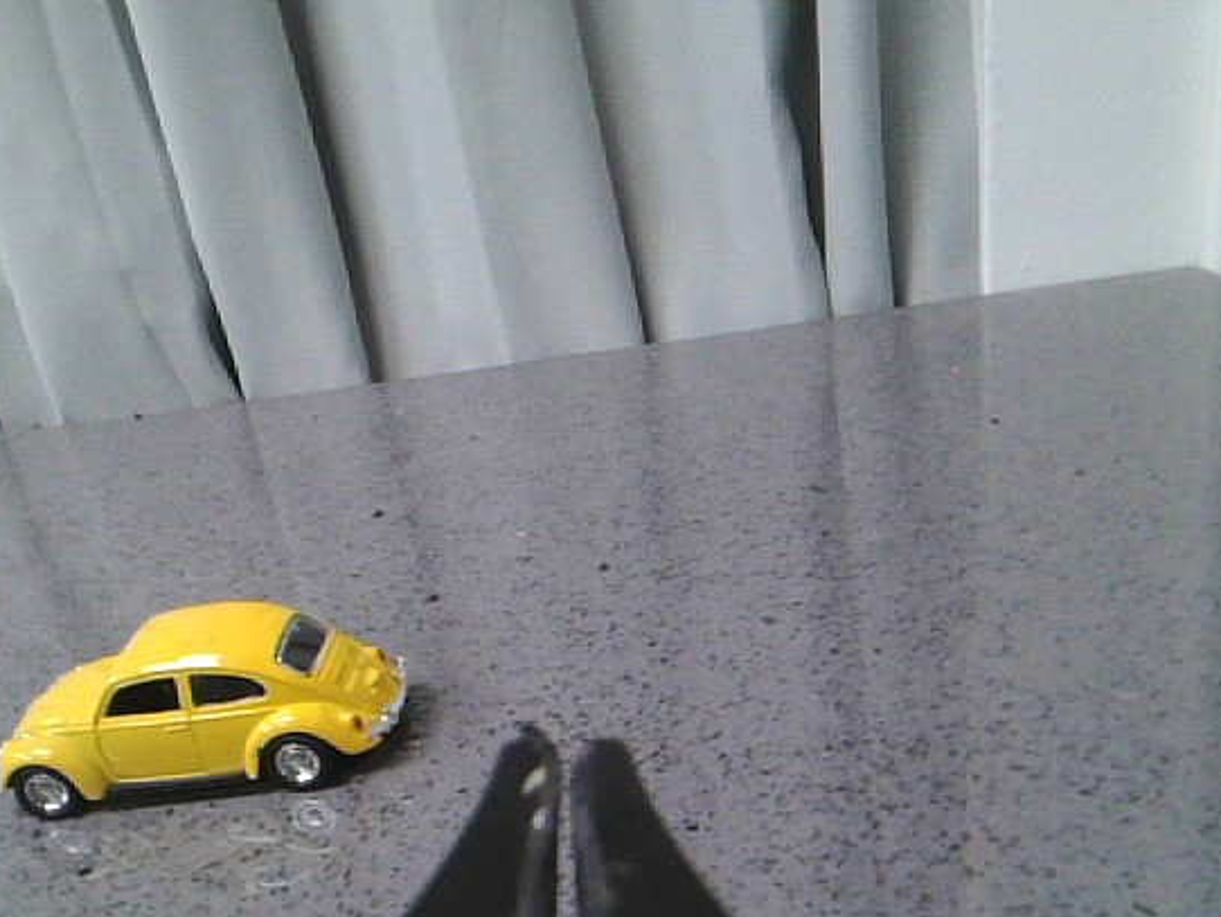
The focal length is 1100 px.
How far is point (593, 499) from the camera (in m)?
0.44
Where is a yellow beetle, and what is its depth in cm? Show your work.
Position in the image: (224, 688)
Opposite edges: (18, 725), (405, 677)
Size in the image = √((405 − 18)² + (725 − 677)²) = 390 px
True size ≈ 10.4 cm
Distance from the camera = focal length × true size / size in the image = 1100 × 10.4 / 390 = 29.3 cm
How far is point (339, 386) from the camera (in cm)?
67.0
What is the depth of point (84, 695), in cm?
29.9
